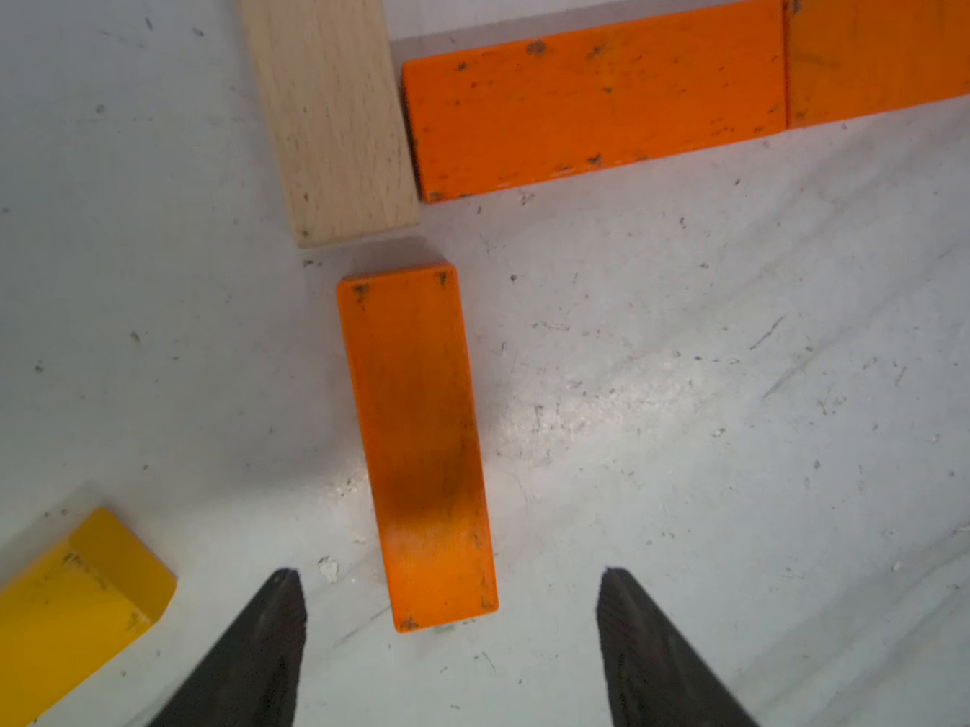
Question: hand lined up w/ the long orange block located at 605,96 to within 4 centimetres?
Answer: no

